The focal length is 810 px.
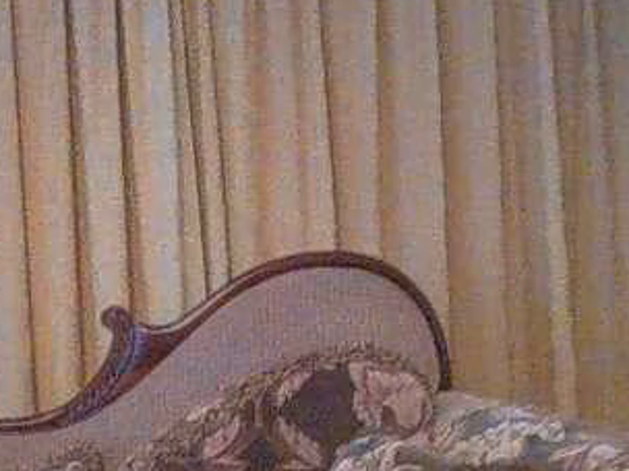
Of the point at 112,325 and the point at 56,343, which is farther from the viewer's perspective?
the point at 56,343

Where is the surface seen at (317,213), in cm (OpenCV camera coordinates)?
(0.4, -6.5, 257.8)

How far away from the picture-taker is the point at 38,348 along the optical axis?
94.32 inches

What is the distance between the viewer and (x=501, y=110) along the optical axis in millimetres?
2699

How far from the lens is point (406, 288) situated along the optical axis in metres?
2.05

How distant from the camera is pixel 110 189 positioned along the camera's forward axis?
7.988ft

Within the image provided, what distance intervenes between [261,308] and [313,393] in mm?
328

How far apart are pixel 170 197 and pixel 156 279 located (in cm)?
25.5

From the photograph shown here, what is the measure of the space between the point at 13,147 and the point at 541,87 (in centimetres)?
165.4

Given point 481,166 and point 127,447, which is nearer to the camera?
point 127,447

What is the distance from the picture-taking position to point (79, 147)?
2.45m

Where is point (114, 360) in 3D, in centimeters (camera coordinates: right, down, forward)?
(-49.2, 30.8, 193.8)

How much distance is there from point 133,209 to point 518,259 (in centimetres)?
122.6

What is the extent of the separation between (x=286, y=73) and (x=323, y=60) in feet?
0.40

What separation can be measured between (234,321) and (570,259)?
120.6 centimetres

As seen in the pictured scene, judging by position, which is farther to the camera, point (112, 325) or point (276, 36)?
point (276, 36)

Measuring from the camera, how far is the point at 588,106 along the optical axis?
2.75 m

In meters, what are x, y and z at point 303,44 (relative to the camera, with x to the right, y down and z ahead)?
(-0.043, -0.595, 2.617)

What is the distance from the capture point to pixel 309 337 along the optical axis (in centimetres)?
192.2

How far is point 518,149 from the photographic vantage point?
8.855 ft

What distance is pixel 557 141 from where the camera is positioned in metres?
2.66
